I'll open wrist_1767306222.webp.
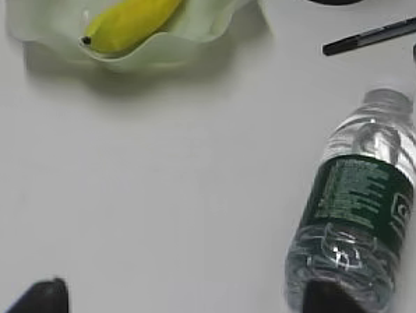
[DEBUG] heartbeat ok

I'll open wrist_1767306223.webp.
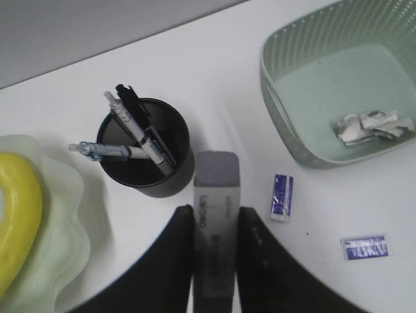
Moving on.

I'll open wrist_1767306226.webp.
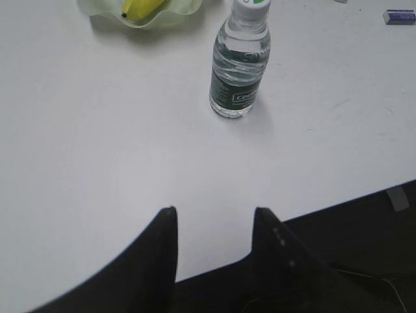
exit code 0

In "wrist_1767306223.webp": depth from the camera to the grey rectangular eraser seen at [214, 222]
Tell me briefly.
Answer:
Somewhere near 10.5 centimetres.
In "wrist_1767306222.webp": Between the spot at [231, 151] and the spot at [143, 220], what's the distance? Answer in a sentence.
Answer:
They're about 8.4 centimetres apart.
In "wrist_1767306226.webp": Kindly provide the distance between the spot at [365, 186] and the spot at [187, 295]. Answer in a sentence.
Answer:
They're about 24.0 centimetres apart.
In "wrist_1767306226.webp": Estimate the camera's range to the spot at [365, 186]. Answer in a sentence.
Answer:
It's roughly 38.6 centimetres from the lens.
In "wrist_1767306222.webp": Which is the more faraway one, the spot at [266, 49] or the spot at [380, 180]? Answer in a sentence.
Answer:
It's the spot at [266, 49].
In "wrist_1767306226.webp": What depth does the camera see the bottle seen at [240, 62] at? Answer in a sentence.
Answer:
The depth is 31.3 centimetres.
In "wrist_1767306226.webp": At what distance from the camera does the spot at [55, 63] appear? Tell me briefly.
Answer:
About 43.8 centimetres from the camera.
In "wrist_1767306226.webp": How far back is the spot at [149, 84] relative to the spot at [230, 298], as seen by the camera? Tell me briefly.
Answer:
Roughly 9.3 centimetres.
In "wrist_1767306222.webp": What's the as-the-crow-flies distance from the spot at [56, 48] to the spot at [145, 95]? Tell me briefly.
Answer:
About 7.5 centimetres, straight-line.
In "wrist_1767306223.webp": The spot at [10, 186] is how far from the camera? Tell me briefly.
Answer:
Estimated at 33.4 centimetres.
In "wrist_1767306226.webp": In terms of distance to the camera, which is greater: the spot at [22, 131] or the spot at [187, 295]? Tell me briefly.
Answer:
The spot at [22, 131], I'd say.
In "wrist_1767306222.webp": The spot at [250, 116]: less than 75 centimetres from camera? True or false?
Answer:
true
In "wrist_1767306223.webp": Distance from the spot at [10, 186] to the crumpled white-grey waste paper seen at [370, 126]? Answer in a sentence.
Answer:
The distance is about 39.3 centimetres.
